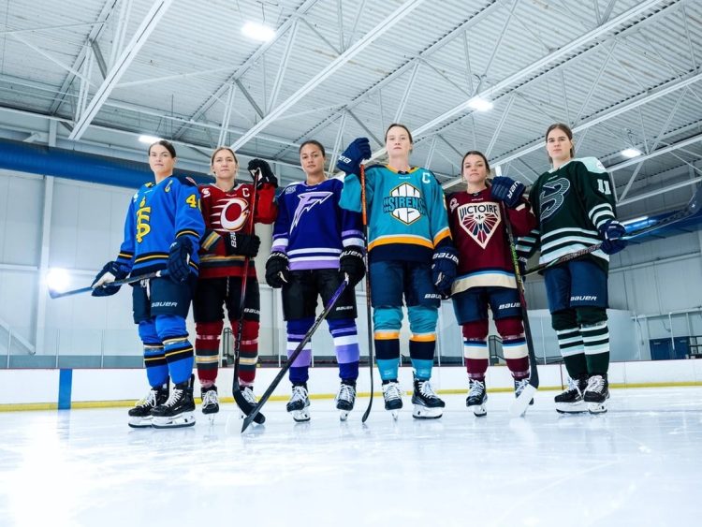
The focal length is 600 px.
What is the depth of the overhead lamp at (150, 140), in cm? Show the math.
Edges: (139, 135), (161, 140)
Physical size ≈ 35.7 cm
Apparent size = √((161 - 139)² + (140 - 135)²) = 23 px
Depth = focal length · physical size / apparent size = 600 · 35.7 / 23 = 931.3 cm
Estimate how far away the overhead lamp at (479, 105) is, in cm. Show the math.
Edges: (468, 102), (492, 107)
Physical size ≈ 32.5 cm
Apparent size = √((492 - 468)² + (107 - 102)²) = 25 px
Depth = focal length · physical size / apparent size = 600 · 32.5 / 25 = 780.0 cm
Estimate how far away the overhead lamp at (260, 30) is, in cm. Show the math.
Edges: (242, 27), (274, 36)
Physical size ≈ 37.0 cm
Apparent size = √((274 - 242)² + (36 - 27)²) = 33 px
Depth = focal length · physical size / apparent size = 600 · 37.0 / 33 = 672.7 cm
